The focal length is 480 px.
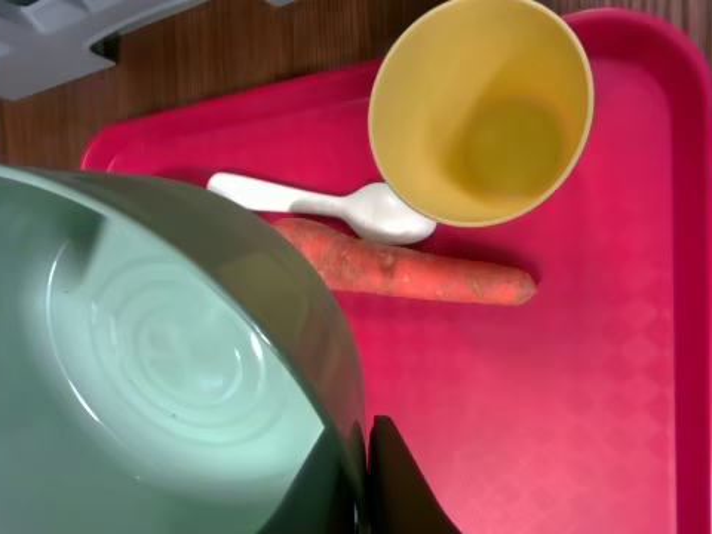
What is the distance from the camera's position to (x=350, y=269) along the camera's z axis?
24.6 cm

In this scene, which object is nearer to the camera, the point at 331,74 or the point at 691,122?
the point at 691,122

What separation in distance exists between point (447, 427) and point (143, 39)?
338mm

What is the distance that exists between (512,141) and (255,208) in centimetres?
15.8

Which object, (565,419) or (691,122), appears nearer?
(691,122)

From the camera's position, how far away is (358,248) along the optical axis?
248 mm

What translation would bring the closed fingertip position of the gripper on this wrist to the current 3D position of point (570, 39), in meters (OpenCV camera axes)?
(0.065, -0.105, 0.052)

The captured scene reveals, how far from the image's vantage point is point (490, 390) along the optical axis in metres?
0.250

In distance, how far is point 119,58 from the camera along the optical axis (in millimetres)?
365

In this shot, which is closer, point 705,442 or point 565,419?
point 705,442

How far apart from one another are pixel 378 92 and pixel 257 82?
0.156 metres

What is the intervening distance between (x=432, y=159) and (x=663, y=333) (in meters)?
0.129

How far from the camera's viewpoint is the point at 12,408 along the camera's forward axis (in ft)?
0.393

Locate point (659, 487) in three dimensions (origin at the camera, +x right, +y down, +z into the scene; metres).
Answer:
(0.140, 0.101, 0.216)

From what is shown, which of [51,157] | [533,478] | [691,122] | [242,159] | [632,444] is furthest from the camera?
[51,157]

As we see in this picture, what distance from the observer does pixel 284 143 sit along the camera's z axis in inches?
11.68

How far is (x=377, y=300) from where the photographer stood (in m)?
0.276

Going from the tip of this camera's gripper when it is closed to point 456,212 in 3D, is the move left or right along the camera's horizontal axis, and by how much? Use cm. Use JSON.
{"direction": "right", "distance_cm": 3.6}

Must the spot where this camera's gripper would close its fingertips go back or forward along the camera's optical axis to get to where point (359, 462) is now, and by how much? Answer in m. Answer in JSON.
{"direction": "back", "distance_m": 0.021}

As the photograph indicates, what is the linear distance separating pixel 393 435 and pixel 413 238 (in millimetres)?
179

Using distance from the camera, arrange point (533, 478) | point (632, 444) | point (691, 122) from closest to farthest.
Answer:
point (691, 122) < point (632, 444) < point (533, 478)

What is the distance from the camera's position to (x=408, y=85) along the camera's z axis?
18.9 centimetres

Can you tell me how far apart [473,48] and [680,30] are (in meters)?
0.093

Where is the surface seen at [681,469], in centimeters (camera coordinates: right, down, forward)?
(14.6, 9.1, 21.0)

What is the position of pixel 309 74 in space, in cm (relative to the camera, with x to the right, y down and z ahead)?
(-2.8, -11.5, 28.8)

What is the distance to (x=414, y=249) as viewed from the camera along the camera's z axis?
26.0cm

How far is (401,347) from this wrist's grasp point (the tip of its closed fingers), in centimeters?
17.9
